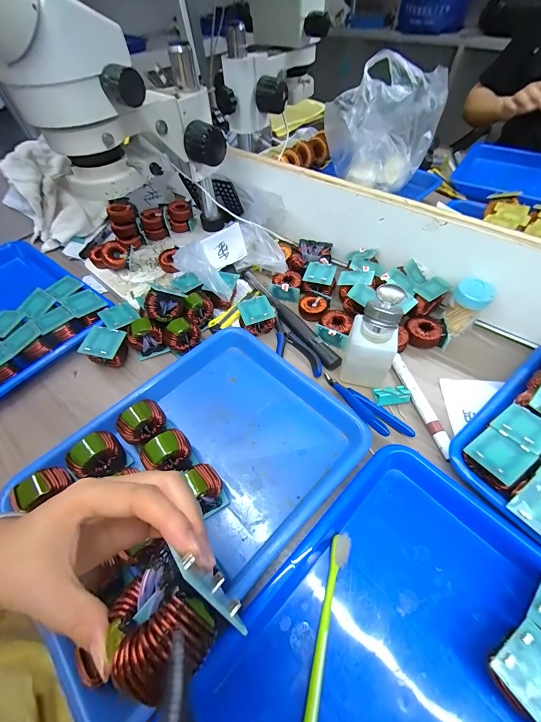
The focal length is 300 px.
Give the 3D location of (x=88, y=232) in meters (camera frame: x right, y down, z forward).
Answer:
(-0.379, -0.269, 0.621)

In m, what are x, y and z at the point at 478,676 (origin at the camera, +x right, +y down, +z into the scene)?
(0.163, 0.247, 0.233)

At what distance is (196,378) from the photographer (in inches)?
16.07

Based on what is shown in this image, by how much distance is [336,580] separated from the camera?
0.270 metres

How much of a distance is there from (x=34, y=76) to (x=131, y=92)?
3.59 inches

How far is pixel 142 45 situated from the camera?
3.726 feet

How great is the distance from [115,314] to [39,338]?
0.332 feet

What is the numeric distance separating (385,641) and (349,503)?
10.5 cm

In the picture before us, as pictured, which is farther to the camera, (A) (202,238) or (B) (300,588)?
(A) (202,238)

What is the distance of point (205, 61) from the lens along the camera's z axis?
2.389 ft

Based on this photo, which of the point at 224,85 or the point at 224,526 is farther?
the point at 224,85

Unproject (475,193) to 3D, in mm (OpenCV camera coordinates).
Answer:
(475, -387, 688)

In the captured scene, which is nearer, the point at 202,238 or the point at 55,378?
the point at 55,378

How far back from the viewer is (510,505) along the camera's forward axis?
274 mm

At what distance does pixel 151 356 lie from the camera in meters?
0.434

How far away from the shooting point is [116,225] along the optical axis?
1.725 ft

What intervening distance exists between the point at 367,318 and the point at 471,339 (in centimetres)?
20.9

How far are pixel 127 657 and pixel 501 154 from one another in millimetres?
1158

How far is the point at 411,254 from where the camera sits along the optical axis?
0.448 meters

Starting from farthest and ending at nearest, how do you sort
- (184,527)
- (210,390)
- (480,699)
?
(210,390), (480,699), (184,527)

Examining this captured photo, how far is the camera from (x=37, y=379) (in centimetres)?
41.8

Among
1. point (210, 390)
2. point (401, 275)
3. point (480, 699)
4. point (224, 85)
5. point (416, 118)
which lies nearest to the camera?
point (480, 699)

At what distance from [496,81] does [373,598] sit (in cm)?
128.7
